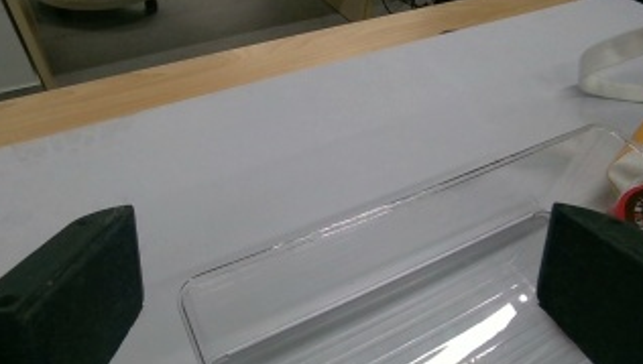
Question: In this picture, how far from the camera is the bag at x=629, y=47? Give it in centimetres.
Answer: 38.8 cm

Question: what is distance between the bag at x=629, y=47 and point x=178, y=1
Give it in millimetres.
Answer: 1794 mm

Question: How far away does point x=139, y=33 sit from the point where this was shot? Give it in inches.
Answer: 64.0 in

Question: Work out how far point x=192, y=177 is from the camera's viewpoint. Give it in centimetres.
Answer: 31.5 cm

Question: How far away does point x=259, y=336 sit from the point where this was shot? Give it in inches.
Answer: 9.2 in

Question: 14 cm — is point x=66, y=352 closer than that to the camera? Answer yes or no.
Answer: yes

